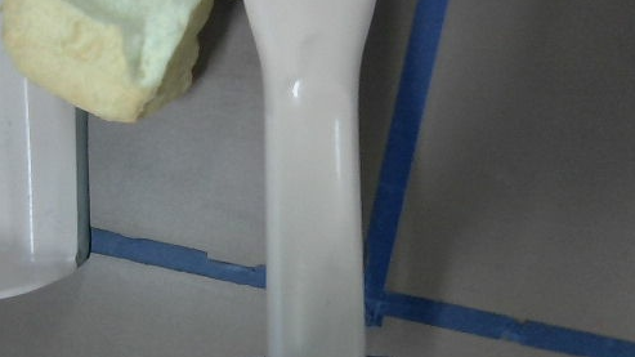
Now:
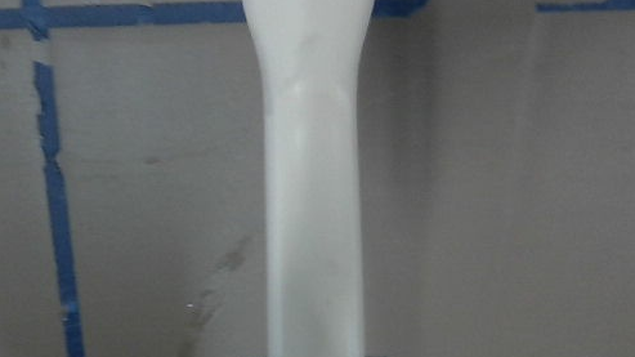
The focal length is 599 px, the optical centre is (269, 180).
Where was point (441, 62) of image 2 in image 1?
out of view
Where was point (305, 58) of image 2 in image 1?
moved
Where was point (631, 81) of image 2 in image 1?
out of view
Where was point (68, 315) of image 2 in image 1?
out of view
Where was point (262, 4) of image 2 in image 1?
moved
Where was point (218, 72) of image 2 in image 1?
out of view
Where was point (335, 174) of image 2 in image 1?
moved
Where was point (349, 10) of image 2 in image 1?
moved
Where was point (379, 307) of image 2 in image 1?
out of view
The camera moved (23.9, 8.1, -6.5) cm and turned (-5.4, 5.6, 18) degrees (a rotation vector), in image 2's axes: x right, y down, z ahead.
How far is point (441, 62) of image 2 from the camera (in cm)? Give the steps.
Match in image 1: out of view, so can't triangulate
Estimated depth: about 29.6 cm
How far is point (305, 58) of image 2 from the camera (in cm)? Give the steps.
Match in image 1: it moved, so can't triangulate
Estimated depth: about 14.6 cm
